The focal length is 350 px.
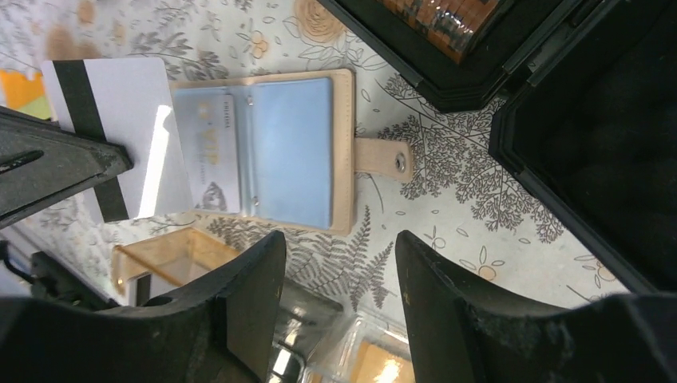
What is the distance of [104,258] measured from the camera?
0.36 metres

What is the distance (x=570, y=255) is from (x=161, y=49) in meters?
0.32

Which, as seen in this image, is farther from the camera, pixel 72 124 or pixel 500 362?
pixel 72 124

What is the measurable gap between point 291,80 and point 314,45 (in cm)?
2.6

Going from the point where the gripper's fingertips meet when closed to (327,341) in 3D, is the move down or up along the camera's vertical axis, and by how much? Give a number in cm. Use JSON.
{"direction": "down", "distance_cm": 7.5}

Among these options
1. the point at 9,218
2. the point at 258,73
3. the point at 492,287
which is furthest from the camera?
the point at 258,73

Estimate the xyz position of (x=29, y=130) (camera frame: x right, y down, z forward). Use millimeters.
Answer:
(-148, -31, 161)

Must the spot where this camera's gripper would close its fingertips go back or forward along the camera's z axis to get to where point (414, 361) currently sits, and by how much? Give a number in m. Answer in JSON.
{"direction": "back", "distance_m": 0.039}

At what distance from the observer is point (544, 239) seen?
0.609 ft

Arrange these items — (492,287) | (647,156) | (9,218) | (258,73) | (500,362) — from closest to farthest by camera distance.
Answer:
1. (500,362)
2. (492,287)
3. (647,156)
4. (9,218)
5. (258,73)

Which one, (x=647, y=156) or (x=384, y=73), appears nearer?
(x=647, y=156)

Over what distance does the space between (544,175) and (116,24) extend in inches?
13.31

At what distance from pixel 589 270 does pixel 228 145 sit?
0.771ft

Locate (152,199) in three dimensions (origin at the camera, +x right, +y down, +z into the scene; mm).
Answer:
(-107, 2, 194)

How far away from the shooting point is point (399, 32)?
0.477 ft

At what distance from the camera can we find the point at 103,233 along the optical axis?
0.35 meters

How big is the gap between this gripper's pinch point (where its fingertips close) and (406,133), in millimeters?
87

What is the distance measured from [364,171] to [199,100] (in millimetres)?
134

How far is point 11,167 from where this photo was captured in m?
0.16

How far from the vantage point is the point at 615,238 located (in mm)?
101

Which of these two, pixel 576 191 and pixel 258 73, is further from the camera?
pixel 258 73

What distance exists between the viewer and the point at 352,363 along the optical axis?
254 mm

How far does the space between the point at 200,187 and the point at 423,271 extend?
8.52 inches

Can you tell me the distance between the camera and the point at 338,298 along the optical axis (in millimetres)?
248

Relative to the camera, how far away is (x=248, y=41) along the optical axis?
236 millimetres

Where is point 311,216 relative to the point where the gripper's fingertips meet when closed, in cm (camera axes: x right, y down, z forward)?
(-1.9, -0.4, 7.9)

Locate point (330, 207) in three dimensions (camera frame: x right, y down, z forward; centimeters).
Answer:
(-0.7, 0.7, 22.1)
